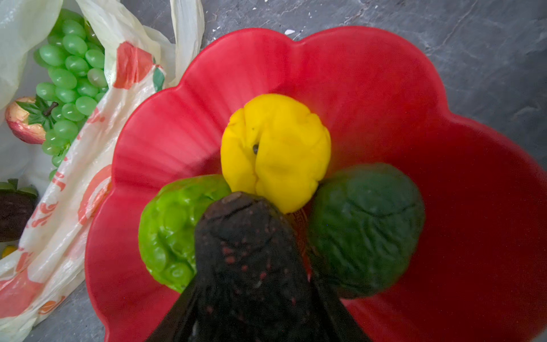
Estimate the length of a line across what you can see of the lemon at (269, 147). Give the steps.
True span ≈ 5.8 cm
Edge pixels: (225, 128), (325, 172)
Apparent span = √((325 - 225)² + (172 - 128)²) = 109 px
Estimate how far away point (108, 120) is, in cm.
14.0
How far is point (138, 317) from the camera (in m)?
0.133
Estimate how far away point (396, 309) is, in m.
0.111
